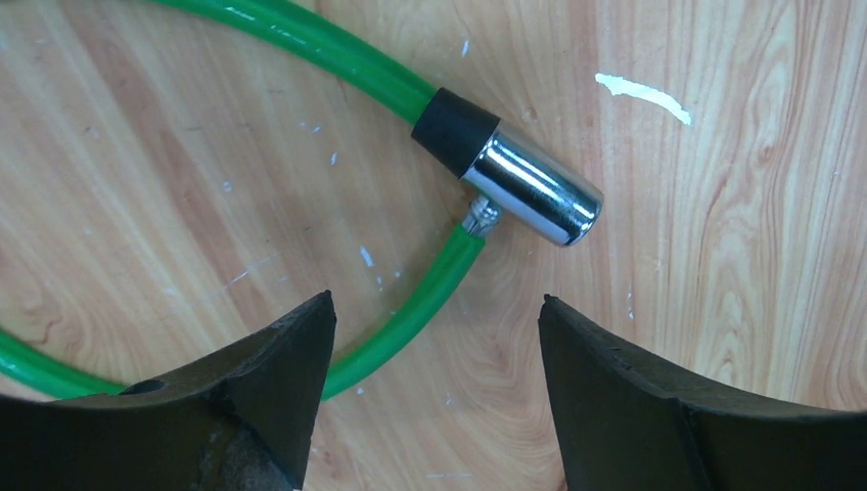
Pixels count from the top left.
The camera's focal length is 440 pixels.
the lock barrel at 532,189 lateral side	right
the lock barrel at 532,189 distance from lens	13 cm
